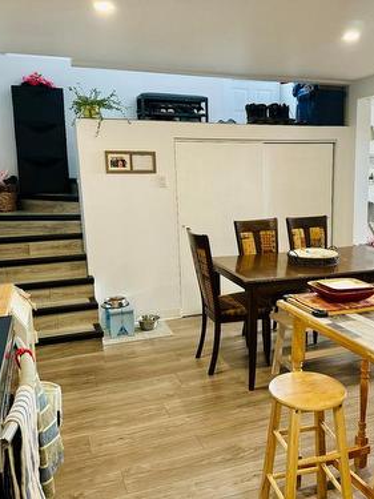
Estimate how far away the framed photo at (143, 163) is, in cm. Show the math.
Opposite edges: (130, 162), (156, 162)
True size ≈ 24.7 cm
Size in the image = 156 - 130 = 26 px
Focal length ≈ 450 px
Depth = focal length × true size / size in the image = 450 × 24.7 / 26 = 427.5 cm
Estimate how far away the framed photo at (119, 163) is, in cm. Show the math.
Opposite edges: (105, 161), (131, 161)
True size ≈ 24.8 cm
Size in the image = 131 - 105 = 26 px
Depth = focal length × true size / size in the image = 450 × 24.8 / 26 = 429.2 cm
